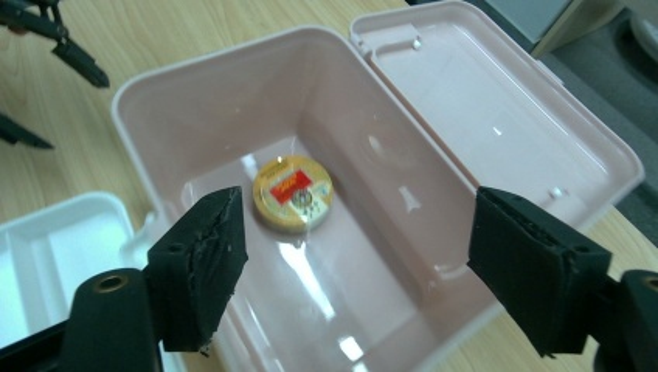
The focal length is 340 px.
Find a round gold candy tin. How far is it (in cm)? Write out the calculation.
Location: (294, 188)
Edge pixels: (253, 193), (332, 193)
Size in pixels = 332 - 253 = 79 px
Actual size: about 7.0 cm
Depth = focal length * actual size / size in pixels = 340 * 7.0 / 79 = 30.1 cm
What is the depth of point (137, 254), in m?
0.18
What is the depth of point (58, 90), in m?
0.34
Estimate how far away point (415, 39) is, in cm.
29.6
